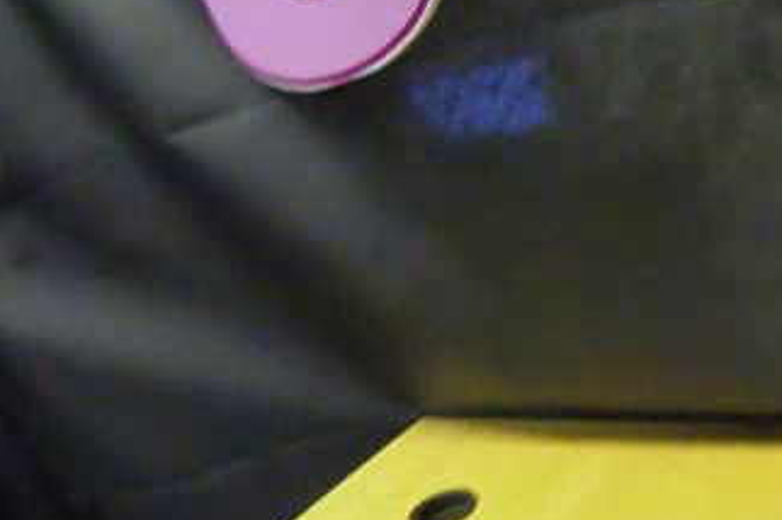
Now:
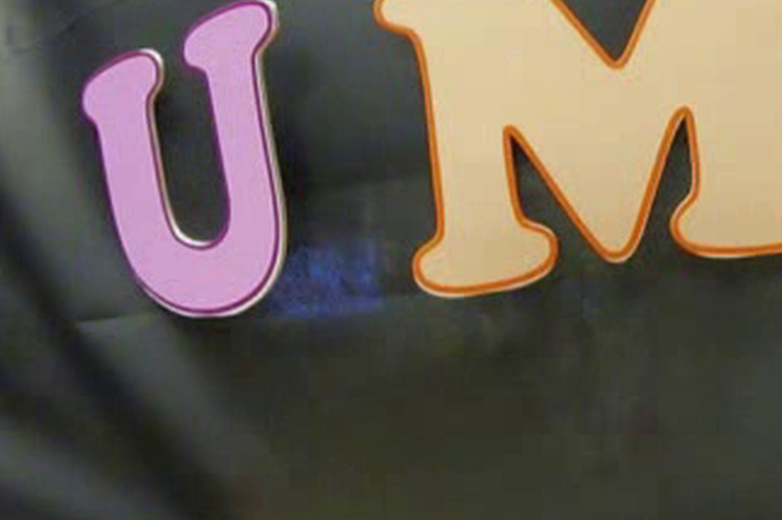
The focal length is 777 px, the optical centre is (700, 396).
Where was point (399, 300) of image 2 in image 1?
[631, 12]
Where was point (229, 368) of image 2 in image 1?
[381, 156]
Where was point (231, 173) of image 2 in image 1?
out of view
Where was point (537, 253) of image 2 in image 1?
out of view
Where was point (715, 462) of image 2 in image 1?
out of view
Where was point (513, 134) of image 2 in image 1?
out of view
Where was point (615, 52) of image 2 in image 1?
out of view
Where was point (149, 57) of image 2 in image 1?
out of view
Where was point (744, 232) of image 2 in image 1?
out of view
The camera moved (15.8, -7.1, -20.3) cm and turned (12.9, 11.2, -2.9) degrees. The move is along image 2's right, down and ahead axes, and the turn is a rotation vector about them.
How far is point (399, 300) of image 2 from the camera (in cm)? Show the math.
Match in image 1: (631, 12)
Lens distortion: too large to triangulate
Depth by eye ≈ 64.5 cm
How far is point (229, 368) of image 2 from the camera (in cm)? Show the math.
Match in image 1: (381, 156)
Lens distortion: too large to triangulate
Depth by eye ≈ 68.6 cm
